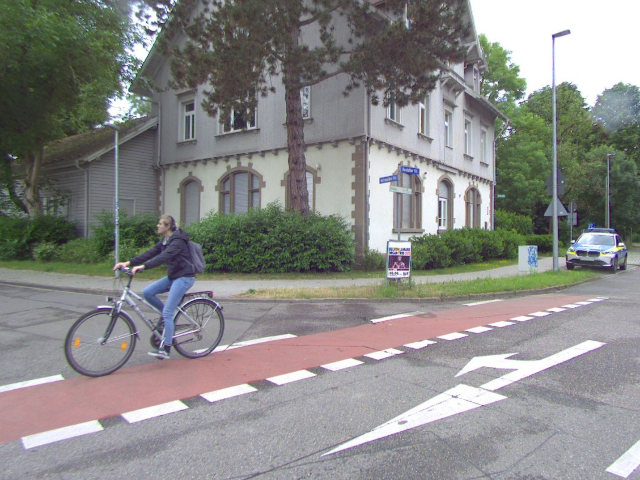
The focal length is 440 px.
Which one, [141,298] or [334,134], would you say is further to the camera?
[334,134]

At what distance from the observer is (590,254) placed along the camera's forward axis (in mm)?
17865

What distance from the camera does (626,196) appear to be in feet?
154

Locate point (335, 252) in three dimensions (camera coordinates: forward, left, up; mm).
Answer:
(13896, -487, -394)

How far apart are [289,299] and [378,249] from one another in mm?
5697

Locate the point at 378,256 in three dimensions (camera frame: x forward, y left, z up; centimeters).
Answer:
(1515, -201, -53)

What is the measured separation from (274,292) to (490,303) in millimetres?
4754

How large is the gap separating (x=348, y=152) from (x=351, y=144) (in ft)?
1.02

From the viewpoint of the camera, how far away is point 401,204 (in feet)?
61.5

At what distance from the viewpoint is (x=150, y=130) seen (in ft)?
78.3

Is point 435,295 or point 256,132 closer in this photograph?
point 435,295

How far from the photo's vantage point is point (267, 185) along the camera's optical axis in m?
19.1

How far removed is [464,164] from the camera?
2440cm

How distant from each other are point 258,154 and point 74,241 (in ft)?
29.1

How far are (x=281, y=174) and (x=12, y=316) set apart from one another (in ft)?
38.2

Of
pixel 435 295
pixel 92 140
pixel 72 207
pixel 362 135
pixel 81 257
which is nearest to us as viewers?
pixel 435 295

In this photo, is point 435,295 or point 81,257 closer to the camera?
point 435,295

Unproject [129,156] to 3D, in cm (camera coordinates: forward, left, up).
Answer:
(2291, 977, 411)

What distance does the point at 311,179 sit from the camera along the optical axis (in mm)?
17896

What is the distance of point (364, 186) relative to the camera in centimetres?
1619

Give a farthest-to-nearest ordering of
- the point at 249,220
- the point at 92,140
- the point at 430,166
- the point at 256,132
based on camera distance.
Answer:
the point at 92,140 → the point at 430,166 → the point at 256,132 → the point at 249,220

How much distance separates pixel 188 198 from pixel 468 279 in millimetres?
15168

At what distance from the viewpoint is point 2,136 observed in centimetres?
2024
